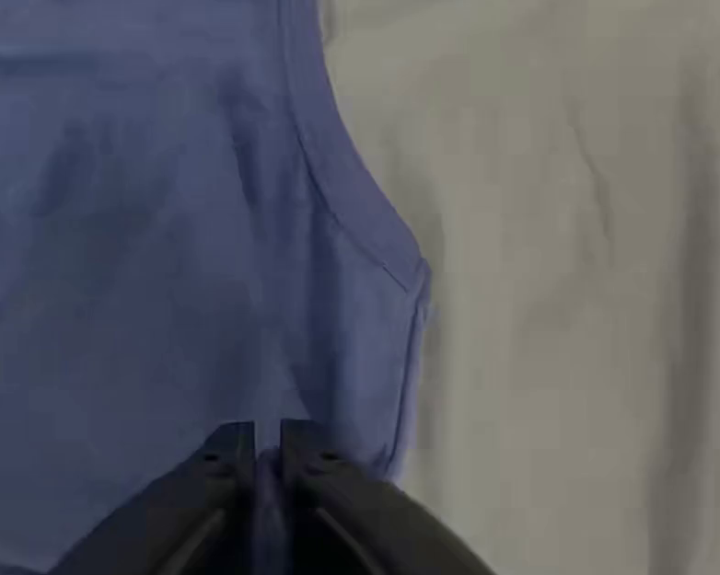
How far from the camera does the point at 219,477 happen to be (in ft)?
0.281

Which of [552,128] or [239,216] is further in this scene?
[552,128]

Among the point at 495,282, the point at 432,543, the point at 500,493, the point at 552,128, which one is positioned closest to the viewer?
the point at 432,543

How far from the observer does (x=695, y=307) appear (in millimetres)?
183

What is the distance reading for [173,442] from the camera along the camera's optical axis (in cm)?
14.4

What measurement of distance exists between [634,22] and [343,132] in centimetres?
18.0

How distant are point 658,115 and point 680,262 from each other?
0.073 m

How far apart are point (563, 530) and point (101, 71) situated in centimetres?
24.7

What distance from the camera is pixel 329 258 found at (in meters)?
0.166

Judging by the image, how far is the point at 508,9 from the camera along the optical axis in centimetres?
22.9

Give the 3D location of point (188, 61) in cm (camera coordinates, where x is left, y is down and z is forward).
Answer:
(6.8, -9.2, 19.1)

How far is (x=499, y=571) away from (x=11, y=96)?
26.4 centimetres

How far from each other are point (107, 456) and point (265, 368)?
0.057 m

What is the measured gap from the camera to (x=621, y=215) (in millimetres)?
194

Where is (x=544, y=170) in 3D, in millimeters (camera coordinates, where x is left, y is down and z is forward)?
(-74, -44, 198)

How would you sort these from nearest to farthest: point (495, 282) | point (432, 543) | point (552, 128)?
1. point (432, 543)
2. point (495, 282)
3. point (552, 128)

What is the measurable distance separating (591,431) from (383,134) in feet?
0.435

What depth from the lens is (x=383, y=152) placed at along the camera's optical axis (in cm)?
19.6

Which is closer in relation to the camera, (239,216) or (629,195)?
(239,216)

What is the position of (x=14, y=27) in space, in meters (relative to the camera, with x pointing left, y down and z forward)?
(0.166, -0.125, 0.193)

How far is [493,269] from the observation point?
0.600ft

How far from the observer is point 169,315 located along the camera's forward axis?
0.519ft
